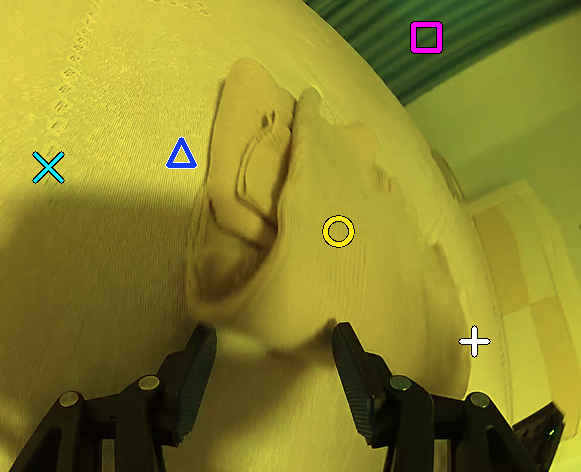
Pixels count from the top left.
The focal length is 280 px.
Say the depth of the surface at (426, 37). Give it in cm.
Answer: approx. 149.0cm
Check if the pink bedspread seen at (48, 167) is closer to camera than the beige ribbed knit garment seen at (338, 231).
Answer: yep
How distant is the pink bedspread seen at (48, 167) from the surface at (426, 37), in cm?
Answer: approx. 224.5cm
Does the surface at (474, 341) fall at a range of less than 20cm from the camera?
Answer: nope
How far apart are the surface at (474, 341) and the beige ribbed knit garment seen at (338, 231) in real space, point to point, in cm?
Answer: approx. 61.9cm
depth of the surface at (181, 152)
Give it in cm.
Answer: approx. 14.8cm
